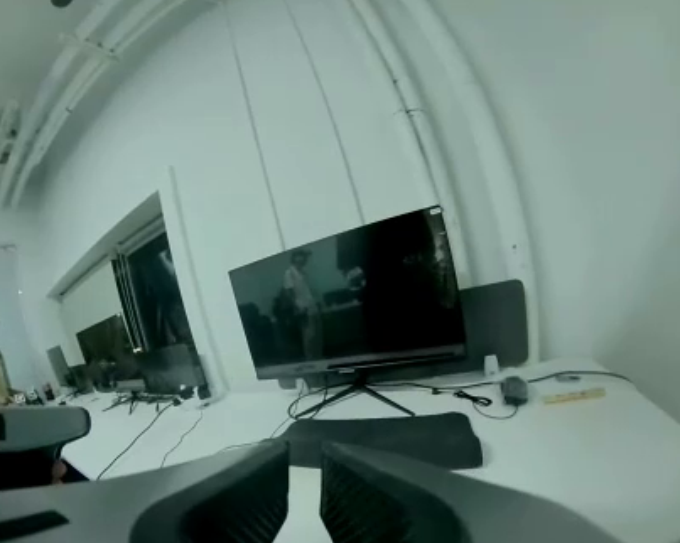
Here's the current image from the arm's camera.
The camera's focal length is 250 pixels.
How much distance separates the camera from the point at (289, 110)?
~94.0 centimeters

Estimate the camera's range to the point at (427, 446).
~42.0 centimeters

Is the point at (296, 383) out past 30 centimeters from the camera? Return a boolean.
True

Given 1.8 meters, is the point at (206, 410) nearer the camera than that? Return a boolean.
True

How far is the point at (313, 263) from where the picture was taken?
~67.9 centimeters

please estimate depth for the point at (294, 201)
~94.4 centimeters

